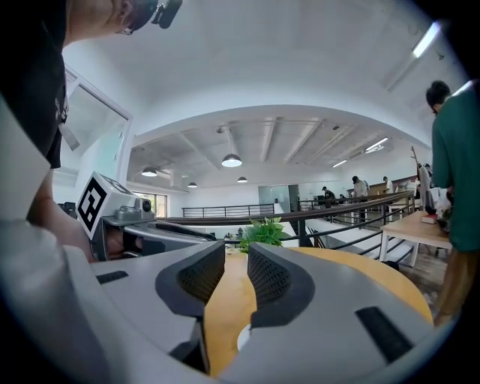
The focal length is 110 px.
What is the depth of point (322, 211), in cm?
92.3
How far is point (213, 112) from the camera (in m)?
1.142
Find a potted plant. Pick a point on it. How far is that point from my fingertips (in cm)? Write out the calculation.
Where the fingertips would meet: at (231, 242), depth ≈ 10.7 cm
Potted plant: at (268, 232), depth ≈ 51.0 cm
Forward = object depth − fingertip depth = 51.0 − 10.7 = 40.3 cm
Right of the fingertips ≈ 15.5 cm
Down from the fingertips ≈ 15.7 cm
Straight-line distance = √(forward² + right² + down²) = √(40.3² + 15.5² + 15.7²) = 45.9 cm
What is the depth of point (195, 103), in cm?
119.9
